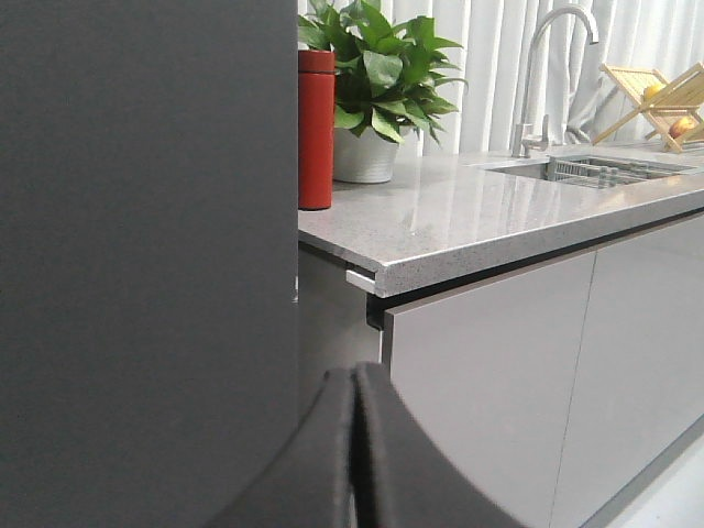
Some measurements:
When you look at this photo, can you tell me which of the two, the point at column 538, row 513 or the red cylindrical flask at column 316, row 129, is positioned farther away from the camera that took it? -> The point at column 538, row 513.
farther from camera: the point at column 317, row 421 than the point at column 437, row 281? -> No.
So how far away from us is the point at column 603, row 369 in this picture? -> Approximately 110.9cm.
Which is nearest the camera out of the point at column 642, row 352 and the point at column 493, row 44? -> The point at column 642, row 352.
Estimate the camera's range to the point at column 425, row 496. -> Approximately 6.8cm.
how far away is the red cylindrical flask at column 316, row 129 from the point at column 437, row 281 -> Approximately 30.8cm.
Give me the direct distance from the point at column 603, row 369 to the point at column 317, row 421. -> Approximately 116.7cm.
